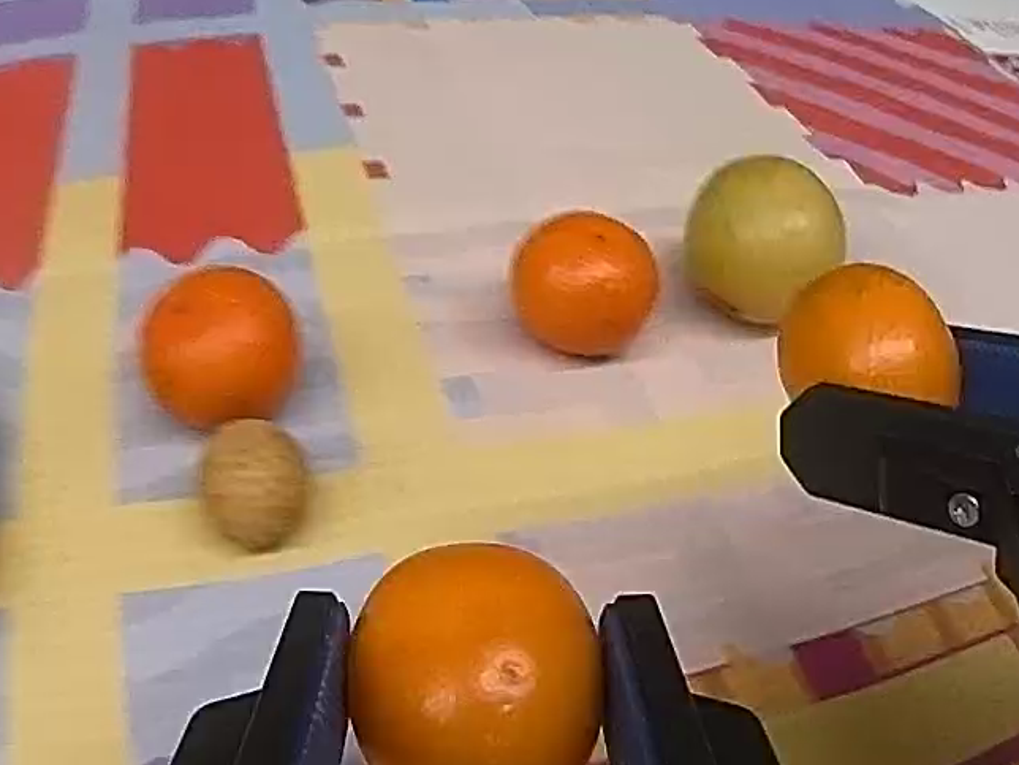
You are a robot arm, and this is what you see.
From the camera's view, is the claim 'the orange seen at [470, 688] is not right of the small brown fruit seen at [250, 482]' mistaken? Yes
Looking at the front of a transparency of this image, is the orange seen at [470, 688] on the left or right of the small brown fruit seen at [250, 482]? Right
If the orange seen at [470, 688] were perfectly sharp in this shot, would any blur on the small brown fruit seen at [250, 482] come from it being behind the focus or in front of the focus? Behind the focus
